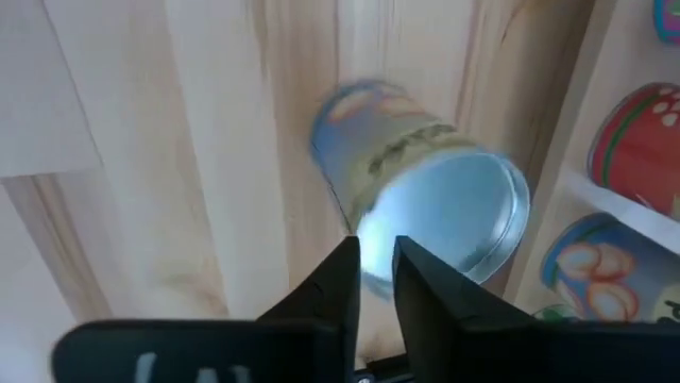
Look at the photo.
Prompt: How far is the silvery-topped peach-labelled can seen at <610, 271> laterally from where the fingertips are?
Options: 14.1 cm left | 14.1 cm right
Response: 14.1 cm right

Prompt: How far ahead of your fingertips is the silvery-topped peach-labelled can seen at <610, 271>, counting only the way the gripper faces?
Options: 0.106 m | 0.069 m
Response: 0.069 m

